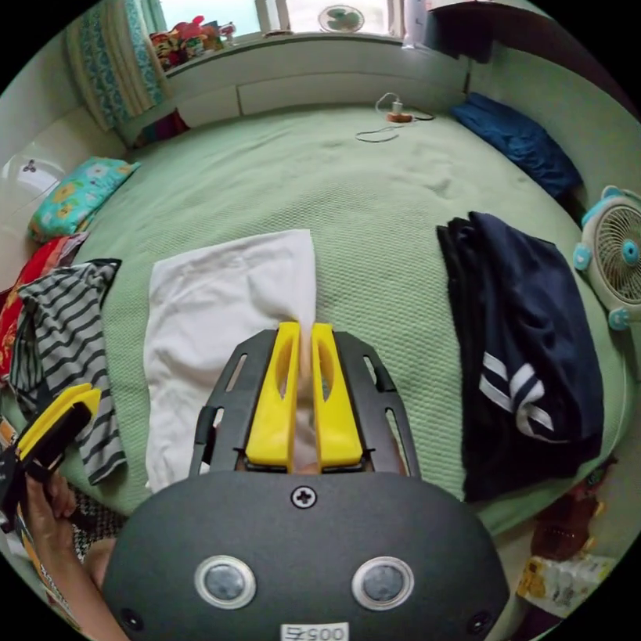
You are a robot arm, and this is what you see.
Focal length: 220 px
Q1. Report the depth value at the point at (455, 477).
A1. 0.202 meters.

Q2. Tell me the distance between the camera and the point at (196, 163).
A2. 0.650 meters.

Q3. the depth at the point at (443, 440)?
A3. 0.222 meters.

